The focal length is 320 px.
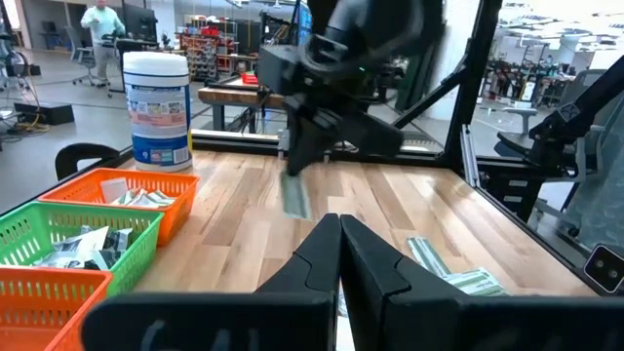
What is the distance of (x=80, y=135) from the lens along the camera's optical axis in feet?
10.94

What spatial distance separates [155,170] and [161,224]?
0.881 feet

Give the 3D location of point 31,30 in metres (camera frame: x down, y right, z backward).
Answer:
(-2.109, -4.028, -4.454)

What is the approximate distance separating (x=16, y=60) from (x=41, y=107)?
1.26m

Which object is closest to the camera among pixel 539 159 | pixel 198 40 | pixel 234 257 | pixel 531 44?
pixel 234 257

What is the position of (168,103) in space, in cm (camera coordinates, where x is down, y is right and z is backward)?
(-13.7, -26.8, -57.5)

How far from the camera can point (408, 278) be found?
0.06 metres

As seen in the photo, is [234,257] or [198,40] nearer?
[234,257]

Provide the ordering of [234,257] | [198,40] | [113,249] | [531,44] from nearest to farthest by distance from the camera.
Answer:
1. [113,249]
2. [234,257]
3. [531,44]
4. [198,40]

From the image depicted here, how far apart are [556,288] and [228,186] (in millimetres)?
514

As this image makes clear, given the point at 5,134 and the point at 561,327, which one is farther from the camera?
the point at 5,134

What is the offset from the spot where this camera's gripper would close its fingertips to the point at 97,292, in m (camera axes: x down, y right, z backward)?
(0.069, -0.180, -0.135)

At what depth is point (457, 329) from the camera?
0.04m

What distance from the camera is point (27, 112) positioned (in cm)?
348.2

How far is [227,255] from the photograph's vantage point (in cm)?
38.9

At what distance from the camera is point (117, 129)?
362.1cm

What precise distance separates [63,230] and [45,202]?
0.04 metres

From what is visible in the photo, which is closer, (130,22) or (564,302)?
(564,302)

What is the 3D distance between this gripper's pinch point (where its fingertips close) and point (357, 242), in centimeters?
2.7

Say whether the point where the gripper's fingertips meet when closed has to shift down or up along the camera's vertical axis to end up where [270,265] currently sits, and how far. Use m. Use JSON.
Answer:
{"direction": "down", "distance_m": 0.085}

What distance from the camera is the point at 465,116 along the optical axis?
28.16 inches

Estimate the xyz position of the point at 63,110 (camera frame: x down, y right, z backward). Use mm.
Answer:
(-793, -2916, -3628)

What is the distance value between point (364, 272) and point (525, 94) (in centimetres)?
455.7

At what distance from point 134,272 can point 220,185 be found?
0.920 ft

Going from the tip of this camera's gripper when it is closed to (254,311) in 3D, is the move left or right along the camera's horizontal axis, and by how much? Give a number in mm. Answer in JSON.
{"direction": "left", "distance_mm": 17}

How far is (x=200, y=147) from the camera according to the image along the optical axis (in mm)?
766

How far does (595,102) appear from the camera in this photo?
0.65m
